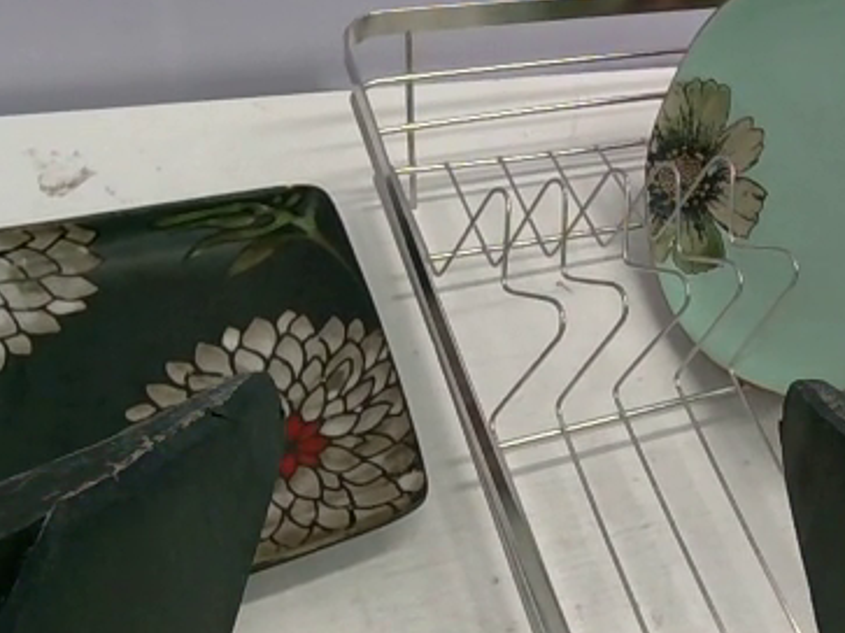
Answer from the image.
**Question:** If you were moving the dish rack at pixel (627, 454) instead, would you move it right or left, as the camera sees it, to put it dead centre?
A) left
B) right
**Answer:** A)

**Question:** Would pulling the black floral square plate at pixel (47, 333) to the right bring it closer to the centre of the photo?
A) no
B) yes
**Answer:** B)

